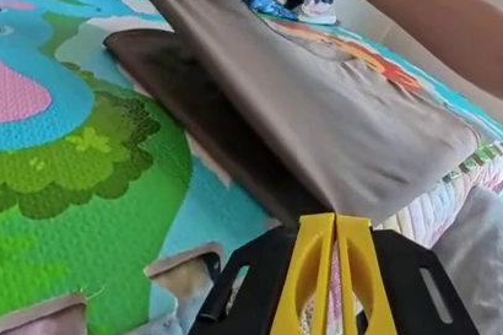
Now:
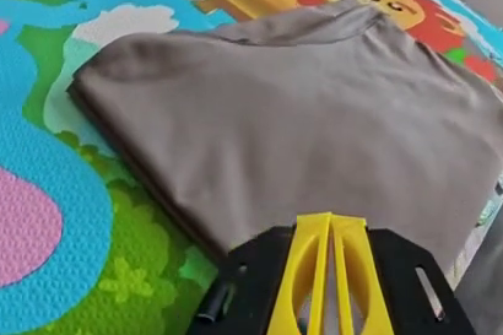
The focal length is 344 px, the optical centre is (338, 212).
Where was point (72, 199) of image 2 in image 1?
[64, 93]
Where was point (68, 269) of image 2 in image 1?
[43, 125]
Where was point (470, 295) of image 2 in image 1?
hidden
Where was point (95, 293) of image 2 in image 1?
[59, 142]
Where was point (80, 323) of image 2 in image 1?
[37, 155]
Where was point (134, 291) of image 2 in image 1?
[93, 147]
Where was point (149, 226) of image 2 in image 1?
[120, 117]
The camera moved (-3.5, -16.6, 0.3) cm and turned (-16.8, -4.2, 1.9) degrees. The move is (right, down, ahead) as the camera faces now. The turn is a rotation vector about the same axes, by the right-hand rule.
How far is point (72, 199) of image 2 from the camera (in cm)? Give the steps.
Same point in image 1: (64, 93)
Lens distortion: too large to triangulate
Estimated depth ≈ 22.7 cm
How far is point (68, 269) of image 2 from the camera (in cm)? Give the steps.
Same point in image 1: (43, 125)
Lens distortion: too large to triangulate
Estimated depth ≈ 20.0 cm
